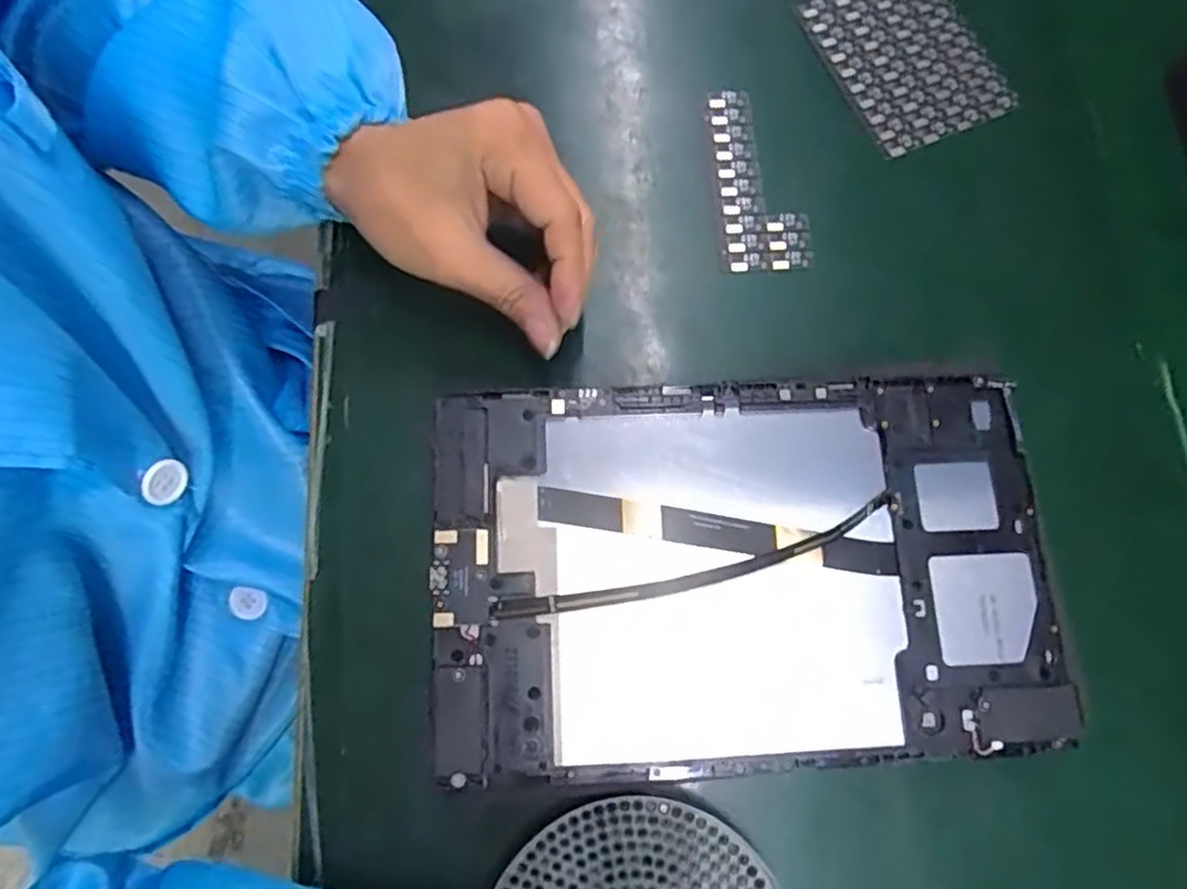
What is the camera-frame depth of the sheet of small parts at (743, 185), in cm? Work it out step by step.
Edge pixels: (743, 94), (766, 273)
Physical size parallel to the image plane ~ 8.8 cm
Size in the image = sqrt((766 - 743)**2 + (273 - 94)**2) = 180 px
Focal length ~ 710 px
Depth = focal length * physical size / size in the image = 710 * 8.8 / 180 = 34.7 cm
